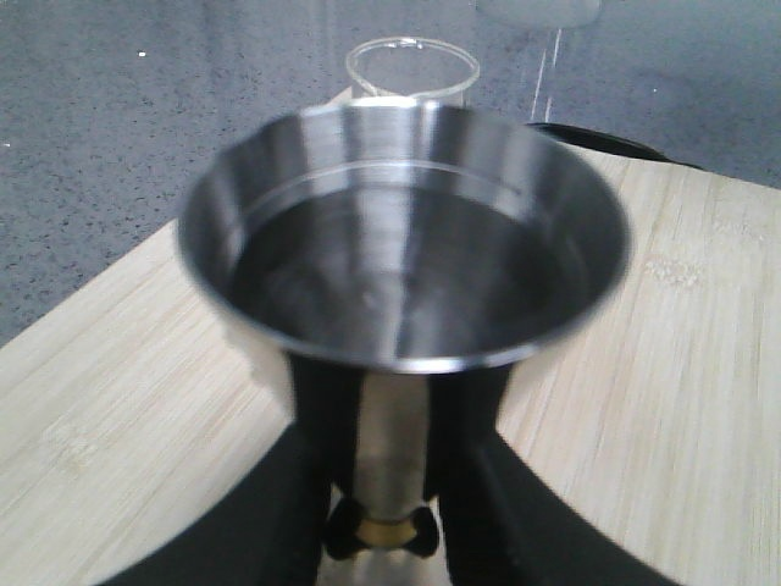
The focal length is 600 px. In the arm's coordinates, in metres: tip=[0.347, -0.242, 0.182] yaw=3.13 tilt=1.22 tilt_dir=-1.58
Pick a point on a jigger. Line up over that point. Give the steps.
Jigger: at (394, 253)
Going straight down, the gripper lands at: (389, 439)
Error right in the picture ≈ 0.000 m
Error up in the picture ≈ 0.003 m
Picture right, in the arm's axes = (cos(yaw), sin(yaw)) = (cos(3.13), sin(3.13)) = (-1.000, 0.012)
Picture up, in the arm's axes = (-sin(yaw), cos(yaw)) = (-0.012, -1.000)
Move = error right × picture right + error up × picture up = 0.000 × (-1.000, 0.012) + 0.003 × (-0.012, -1.000) = (0.000, -0.003) m
Target = tip + move = (0.347, -0.242) + (0.000, -0.003) = (0.347, -0.245) m
Length of the move = √(0.000² + (-0.003)²) = 0.003 m
Lined up before moving (within 0.02 m)? 0.003 < 0.02, so yes
